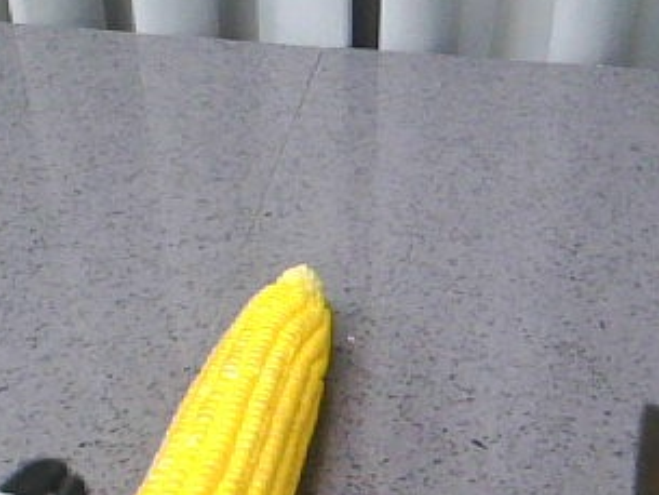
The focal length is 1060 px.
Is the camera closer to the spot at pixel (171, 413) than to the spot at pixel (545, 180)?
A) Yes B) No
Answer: A) Yes
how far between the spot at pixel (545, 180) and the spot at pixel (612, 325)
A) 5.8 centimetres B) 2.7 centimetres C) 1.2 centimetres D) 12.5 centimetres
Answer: D) 12.5 centimetres
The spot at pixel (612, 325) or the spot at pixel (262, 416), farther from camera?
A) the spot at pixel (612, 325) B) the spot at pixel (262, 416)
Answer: A) the spot at pixel (612, 325)
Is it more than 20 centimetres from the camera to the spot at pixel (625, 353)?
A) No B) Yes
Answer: B) Yes
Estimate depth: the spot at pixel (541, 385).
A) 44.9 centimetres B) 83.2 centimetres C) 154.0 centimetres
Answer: A) 44.9 centimetres
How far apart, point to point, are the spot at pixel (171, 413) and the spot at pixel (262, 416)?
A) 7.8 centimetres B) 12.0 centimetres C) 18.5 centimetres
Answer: A) 7.8 centimetres
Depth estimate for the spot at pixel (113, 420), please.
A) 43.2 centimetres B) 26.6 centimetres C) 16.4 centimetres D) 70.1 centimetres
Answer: A) 43.2 centimetres
